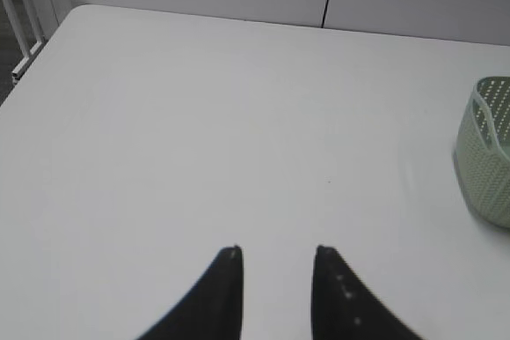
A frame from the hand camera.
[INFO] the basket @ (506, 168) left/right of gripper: right
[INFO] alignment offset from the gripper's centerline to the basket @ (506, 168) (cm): 17.9 right, 4.9 down
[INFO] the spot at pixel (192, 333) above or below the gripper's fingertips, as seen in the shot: below
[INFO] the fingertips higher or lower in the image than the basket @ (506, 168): lower
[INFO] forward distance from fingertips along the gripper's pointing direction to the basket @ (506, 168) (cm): 21.3
